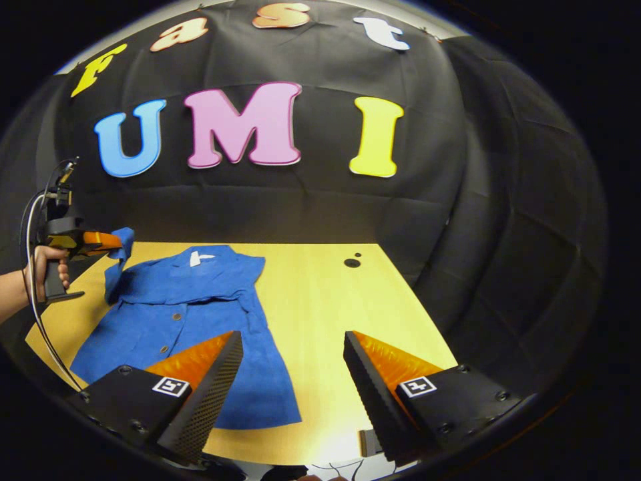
The shirt at (187, 321) — depth? approximately 38.9 cm
The spot at pixel (242, 267) — depth? approximately 61.8 cm
The small white tag at (195, 259) — depth? approximately 63.3 cm
The table at (327, 314) — depth? approximately 48.7 cm
The spot at pixel (191, 282) — depth? approximately 51.5 cm
